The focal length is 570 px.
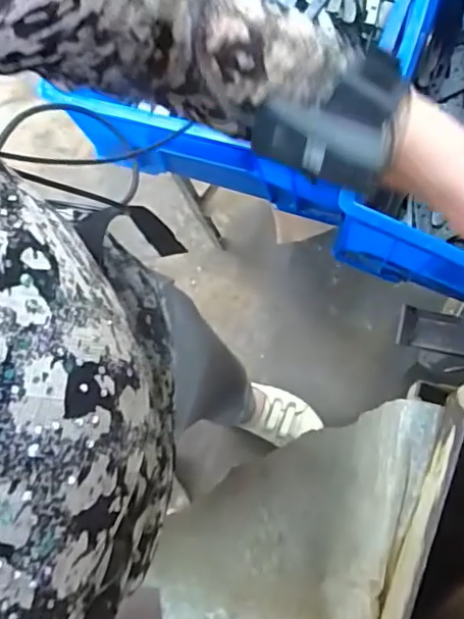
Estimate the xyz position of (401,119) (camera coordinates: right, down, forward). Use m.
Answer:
(0.093, -0.104, 0.287)

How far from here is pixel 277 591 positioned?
1.706 feet

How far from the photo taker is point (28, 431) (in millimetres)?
191

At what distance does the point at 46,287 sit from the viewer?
7.99 inches

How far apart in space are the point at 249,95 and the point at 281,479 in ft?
1.398

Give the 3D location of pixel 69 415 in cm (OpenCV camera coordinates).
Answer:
(-4.6, 2.9, 19.9)

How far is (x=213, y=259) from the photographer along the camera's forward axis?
1.346m

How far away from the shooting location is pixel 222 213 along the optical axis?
1.341 meters

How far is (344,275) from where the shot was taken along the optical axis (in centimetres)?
126.2

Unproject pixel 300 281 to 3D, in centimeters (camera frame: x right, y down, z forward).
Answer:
(16.6, -7.3, 129.3)

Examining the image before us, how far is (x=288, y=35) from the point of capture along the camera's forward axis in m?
0.286

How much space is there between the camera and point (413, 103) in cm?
28.7

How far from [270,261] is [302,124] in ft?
3.434

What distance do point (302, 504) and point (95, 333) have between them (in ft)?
1.373

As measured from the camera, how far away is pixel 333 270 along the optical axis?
1267mm
